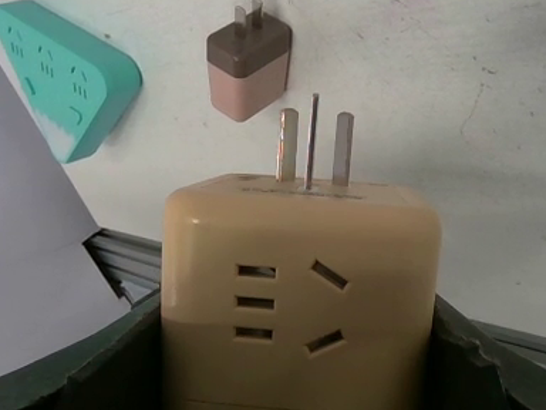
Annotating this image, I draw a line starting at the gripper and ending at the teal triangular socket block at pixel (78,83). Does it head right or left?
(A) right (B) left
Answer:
(B)
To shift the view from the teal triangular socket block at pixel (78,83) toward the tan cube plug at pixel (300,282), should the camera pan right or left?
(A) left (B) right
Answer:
(B)
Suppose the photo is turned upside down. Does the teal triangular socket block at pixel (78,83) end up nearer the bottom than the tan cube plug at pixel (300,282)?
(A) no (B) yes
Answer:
(B)
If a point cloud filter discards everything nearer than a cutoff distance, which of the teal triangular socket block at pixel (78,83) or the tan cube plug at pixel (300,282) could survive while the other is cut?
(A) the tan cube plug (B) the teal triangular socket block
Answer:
(B)
